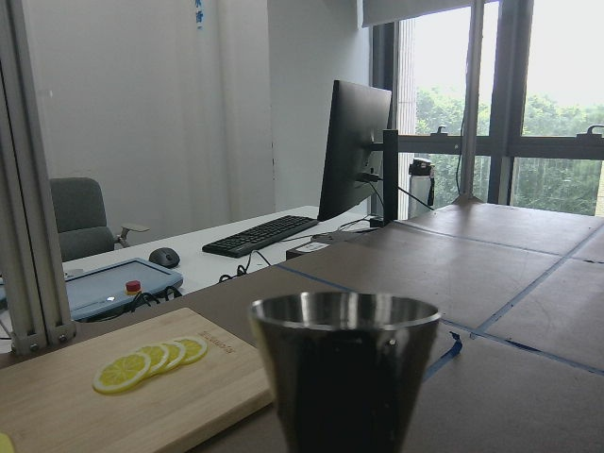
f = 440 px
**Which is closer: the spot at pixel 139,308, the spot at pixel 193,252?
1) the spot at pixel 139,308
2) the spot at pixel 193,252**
1

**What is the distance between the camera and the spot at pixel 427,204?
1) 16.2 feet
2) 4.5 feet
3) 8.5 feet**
2

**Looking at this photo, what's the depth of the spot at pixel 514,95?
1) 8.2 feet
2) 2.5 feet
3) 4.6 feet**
1

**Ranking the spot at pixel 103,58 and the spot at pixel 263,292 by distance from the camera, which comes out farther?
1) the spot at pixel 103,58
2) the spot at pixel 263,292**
1

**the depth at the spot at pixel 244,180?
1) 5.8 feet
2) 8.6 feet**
2

